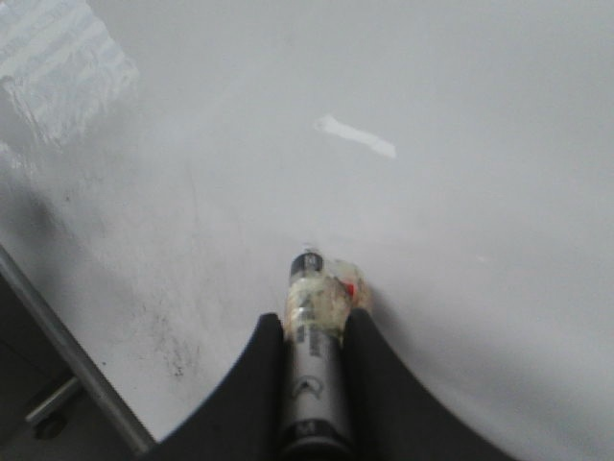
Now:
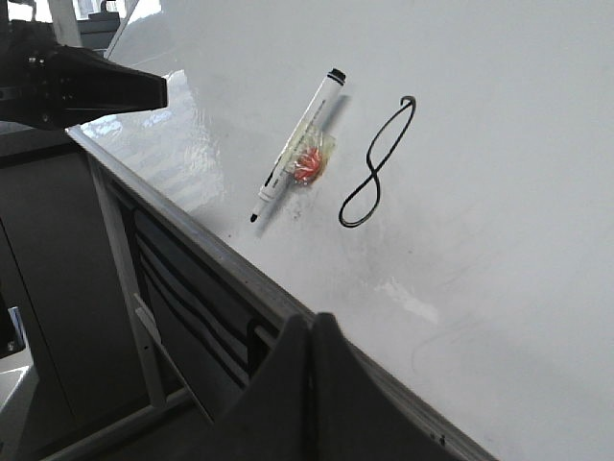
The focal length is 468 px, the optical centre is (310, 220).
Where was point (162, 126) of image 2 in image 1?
out of view
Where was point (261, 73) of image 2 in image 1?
[93, 104]
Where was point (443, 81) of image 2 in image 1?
[355, 226]
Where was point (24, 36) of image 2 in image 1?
out of view
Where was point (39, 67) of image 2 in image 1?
out of view
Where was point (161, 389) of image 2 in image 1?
hidden
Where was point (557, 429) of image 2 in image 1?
out of view
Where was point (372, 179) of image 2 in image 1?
hidden
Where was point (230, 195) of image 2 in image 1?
[94, 299]
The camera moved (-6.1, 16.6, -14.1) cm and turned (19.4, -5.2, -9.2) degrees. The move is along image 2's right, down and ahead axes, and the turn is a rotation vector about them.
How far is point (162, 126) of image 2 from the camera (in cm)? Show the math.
Same point in image 1: out of view, so can't triangulate
Depth by eye: about 61.3 cm
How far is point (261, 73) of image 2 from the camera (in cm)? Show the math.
Same point in image 1: (93, 104)
Lens distortion: small
With the camera's turn undone = (93, 104) rotated by (-19.4, 5.2, 9.2) degrees = (157, 238)
Parallax in y = 238 - 73 = 165 px
Pixels from centre = 238 - 220 = 18 px
Depth = (focal length * move down - pixels from centre * move ahead) / parallax = (468 * 16.6 - 18 * (-14.1)) / 165 = (7768.8 - (-253.8)) / 165 = 8022.6 / 165 = 48.6 cm
